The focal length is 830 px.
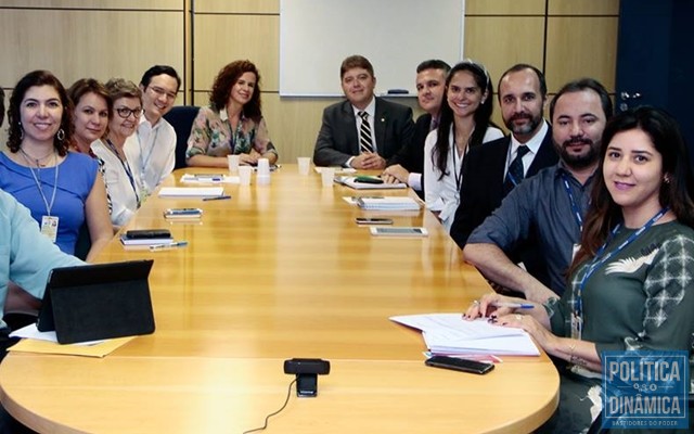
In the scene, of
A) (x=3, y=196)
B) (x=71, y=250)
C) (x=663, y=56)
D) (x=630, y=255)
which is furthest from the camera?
(x=663, y=56)

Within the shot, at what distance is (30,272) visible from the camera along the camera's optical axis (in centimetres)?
248

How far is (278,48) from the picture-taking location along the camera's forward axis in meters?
7.13

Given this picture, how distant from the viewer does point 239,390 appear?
1520 mm

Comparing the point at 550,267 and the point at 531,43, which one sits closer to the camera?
the point at 550,267

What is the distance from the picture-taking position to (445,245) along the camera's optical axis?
2.94 m

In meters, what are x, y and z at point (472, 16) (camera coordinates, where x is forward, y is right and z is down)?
(7.07, 1.07, -1.71)

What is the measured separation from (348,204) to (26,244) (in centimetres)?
174

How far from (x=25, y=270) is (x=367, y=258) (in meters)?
1.06

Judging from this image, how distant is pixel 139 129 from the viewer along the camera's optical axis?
17.7 ft

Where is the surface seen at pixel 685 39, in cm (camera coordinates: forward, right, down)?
(628, 257, -134)

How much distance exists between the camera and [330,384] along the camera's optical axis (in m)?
1.56

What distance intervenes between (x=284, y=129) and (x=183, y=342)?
5.58 meters

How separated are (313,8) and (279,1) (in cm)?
30

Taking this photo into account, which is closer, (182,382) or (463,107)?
(182,382)

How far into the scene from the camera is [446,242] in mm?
2994

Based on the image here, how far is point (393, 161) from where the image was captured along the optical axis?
18.5ft

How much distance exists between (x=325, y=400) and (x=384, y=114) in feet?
15.4

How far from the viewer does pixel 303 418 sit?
1.39m

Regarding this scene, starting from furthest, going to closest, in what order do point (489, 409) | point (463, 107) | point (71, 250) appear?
point (463, 107)
point (71, 250)
point (489, 409)

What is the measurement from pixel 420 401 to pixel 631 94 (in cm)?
582

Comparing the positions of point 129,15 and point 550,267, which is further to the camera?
point 129,15

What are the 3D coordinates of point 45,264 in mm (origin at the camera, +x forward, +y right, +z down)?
(2471, -902, 141)
